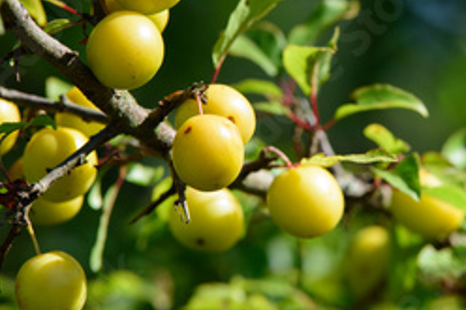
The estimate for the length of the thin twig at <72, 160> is four centimetres.
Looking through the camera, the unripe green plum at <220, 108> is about forty-five centimetres away.
